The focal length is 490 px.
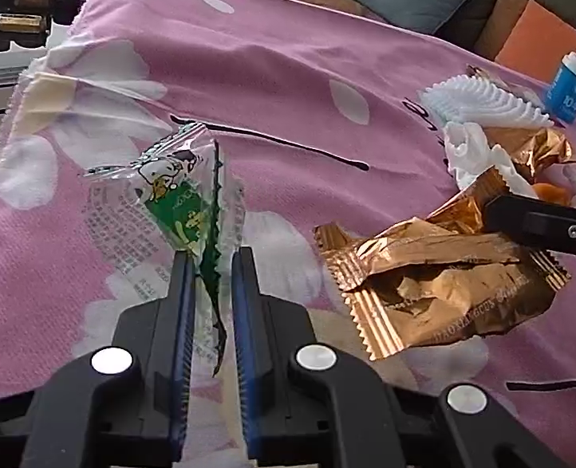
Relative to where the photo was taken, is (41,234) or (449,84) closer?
(41,234)

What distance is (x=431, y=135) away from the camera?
32.5 cm

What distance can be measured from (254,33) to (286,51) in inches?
1.13

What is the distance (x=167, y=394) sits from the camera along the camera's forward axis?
77 millimetres

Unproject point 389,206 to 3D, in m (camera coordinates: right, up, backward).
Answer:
(0.053, 0.013, -0.251)

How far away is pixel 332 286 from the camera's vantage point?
193mm

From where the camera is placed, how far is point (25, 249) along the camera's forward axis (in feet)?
0.495

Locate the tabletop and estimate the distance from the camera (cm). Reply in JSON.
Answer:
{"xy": [283, 71], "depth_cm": 28.6}

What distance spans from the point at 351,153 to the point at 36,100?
0.172 meters

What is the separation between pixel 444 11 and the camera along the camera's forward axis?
1.399 meters

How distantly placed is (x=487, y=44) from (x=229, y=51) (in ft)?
4.590

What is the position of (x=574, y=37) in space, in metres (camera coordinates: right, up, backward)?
(0.864, 0.511, -1.168)

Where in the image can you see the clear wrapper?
(171, 206)

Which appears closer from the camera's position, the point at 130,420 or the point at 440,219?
the point at 130,420

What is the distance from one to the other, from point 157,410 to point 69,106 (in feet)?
0.591

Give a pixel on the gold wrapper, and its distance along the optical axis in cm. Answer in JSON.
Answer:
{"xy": [434, 278], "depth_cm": 16.6}

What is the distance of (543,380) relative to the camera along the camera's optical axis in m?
0.209

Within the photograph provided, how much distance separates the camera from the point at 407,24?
4.705ft

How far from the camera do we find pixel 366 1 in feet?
4.975
